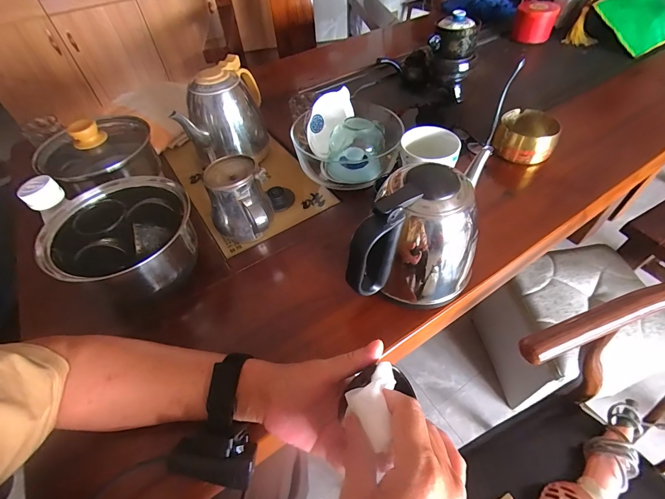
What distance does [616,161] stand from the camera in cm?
57.0

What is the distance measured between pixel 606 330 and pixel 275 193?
472 mm

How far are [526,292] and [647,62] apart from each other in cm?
64.6

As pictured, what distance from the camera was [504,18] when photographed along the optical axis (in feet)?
3.422

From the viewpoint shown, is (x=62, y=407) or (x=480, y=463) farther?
(x=480, y=463)

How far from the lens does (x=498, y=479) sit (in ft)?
1.649

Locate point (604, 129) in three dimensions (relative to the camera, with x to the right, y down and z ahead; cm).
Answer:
(52.2, -23.0, 64.0)

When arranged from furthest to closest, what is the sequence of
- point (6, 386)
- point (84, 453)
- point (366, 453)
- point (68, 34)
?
point (68, 34)
point (84, 453)
point (6, 386)
point (366, 453)

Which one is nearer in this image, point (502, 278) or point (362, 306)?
point (362, 306)

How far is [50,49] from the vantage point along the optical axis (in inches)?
65.08

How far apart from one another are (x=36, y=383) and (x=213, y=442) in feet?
0.498

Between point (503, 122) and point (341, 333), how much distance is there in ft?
1.604

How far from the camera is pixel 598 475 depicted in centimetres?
45.0

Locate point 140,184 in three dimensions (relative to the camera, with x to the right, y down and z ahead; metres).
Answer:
(-0.260, -0.088, 0.451)

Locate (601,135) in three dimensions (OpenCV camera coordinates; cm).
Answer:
(50.8, -21.5, 63.1)

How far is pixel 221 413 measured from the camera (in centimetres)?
29.5

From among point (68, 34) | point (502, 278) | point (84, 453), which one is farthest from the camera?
point (68, 34)

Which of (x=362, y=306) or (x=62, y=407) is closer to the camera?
(x=62, y=407)

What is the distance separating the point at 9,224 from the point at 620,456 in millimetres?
1167

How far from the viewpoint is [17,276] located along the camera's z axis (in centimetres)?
73.5

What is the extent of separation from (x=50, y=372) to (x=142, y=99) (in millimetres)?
632

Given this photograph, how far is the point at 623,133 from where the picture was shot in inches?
24.84

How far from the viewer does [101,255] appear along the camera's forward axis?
368 millimetres
